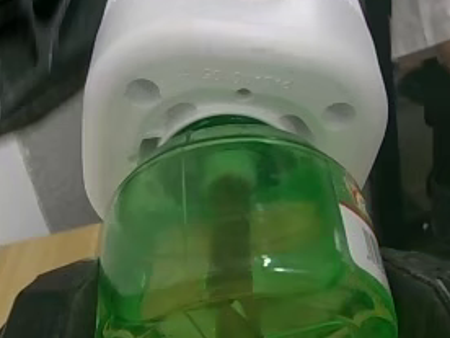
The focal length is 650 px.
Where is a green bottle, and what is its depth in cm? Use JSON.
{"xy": [251, 262], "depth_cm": 7.9}
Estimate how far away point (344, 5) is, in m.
0.107
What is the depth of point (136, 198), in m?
0.093
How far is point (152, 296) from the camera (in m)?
0.082
